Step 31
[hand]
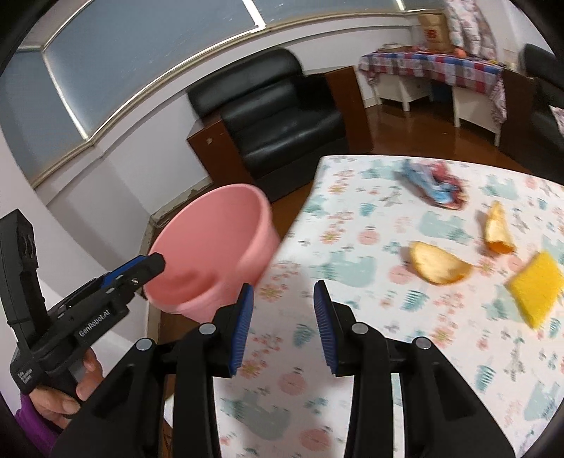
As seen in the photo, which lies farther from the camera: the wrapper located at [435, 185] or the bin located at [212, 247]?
bin

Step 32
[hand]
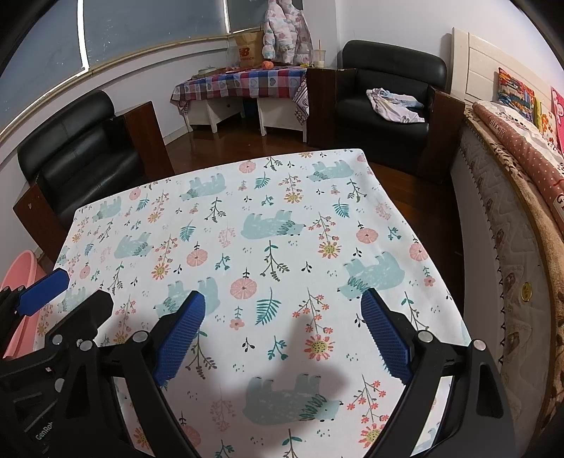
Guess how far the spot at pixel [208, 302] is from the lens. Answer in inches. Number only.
6.8

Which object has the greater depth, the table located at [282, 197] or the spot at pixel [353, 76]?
spot at pixel [353, 76]

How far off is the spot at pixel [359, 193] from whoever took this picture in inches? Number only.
10.0

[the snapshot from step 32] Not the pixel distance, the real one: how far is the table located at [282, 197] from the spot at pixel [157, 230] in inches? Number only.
6.3

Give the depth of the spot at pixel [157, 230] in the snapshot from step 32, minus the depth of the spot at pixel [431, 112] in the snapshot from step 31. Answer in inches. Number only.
-41.2

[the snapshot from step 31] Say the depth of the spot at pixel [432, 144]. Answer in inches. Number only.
40.8

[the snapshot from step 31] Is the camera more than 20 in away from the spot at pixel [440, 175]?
no

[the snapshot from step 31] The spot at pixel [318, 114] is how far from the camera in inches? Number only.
39.7

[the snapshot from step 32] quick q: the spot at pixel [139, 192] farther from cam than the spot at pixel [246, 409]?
yes

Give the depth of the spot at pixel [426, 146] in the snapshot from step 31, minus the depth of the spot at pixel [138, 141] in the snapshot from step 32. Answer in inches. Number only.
7.2

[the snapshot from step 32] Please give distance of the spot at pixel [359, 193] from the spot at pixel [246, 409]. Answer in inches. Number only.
9.9

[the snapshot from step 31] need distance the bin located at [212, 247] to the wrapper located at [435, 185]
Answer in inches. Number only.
15.4

